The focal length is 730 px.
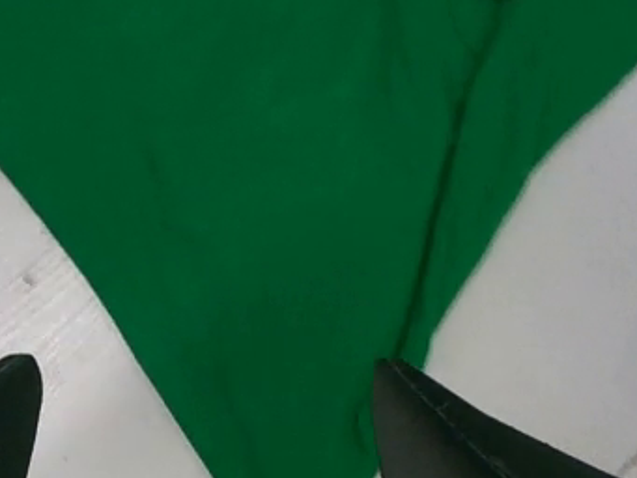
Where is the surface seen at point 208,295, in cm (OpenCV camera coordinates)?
(-6.3, 3.2, 40.9)

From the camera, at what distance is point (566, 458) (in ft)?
0.311

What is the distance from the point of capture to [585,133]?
19.02 inches

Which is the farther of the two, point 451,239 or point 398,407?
point 451,239

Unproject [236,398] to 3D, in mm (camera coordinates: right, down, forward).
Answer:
(-47, 90, 406)

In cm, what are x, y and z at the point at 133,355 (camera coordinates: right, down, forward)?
(-10.4, 6.5, 39.8)

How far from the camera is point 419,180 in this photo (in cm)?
44.5

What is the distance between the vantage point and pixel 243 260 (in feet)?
1.364

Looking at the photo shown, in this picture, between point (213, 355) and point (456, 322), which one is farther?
point (456, 322)

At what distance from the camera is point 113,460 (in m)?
0.390

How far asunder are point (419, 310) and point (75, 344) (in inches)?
7.87

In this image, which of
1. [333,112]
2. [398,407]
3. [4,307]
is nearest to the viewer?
[398,407]

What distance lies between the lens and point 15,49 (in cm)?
39.9

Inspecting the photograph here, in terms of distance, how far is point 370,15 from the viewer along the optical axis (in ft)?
1.469

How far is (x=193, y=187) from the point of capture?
41.4 centimetres

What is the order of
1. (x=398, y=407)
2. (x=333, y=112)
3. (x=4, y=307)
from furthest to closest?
(x=333, y=112)
(x=4, y=307)
(x=398, y=407)

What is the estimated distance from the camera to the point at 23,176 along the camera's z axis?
0.393m

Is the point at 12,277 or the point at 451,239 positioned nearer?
the point at 12,277

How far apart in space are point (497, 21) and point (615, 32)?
0.265 ft

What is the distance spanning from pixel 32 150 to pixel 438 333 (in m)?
0.258

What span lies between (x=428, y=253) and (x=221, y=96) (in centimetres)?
15.2

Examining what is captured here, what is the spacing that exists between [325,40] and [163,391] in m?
0.225

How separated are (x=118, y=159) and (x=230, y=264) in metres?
0.087
